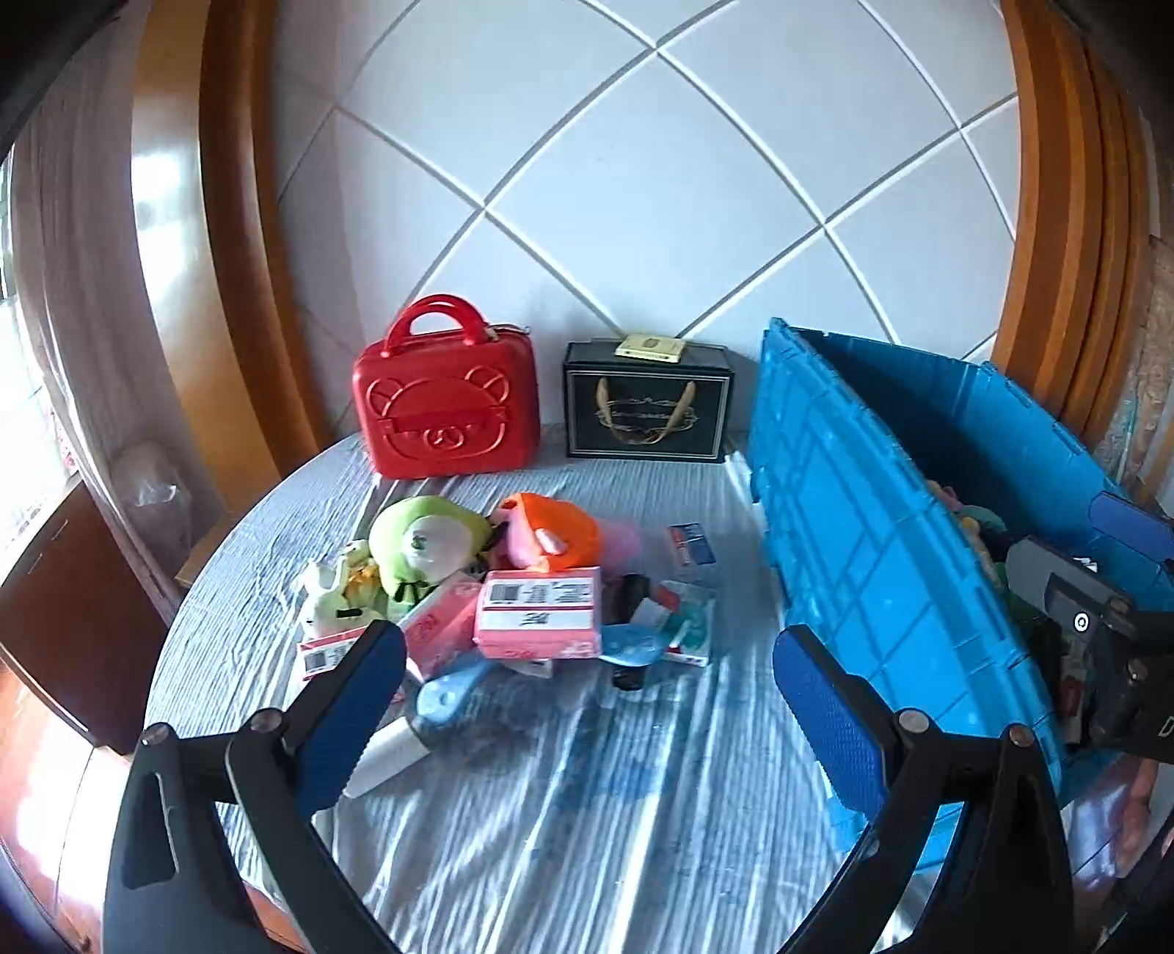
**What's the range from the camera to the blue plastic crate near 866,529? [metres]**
0.272 metres

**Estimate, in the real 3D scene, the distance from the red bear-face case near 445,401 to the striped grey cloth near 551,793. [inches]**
21.7 inches

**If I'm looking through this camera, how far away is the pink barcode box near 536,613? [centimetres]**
41.0 centimetres

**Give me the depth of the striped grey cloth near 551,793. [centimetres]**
36.3 centimetres

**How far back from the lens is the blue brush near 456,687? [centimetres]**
41.3 centimetres

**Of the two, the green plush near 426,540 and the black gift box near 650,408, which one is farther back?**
the black gift box

